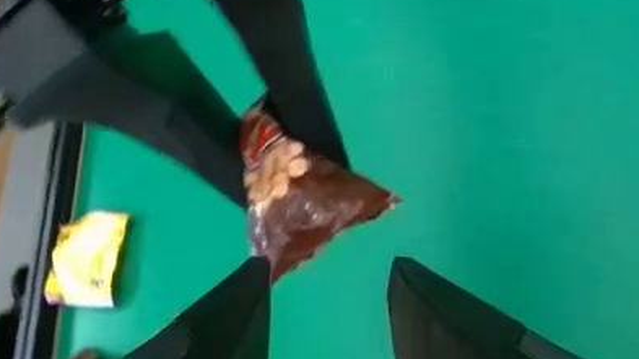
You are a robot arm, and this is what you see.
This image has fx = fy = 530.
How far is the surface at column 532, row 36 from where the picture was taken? 29.9 cm
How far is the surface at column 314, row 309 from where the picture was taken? 29.4 cm
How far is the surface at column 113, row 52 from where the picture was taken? 11.9 cm
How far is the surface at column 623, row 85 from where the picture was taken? 26.7 cm
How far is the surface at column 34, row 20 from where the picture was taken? 11.1 cm
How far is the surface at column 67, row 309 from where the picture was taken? 38.8 cm
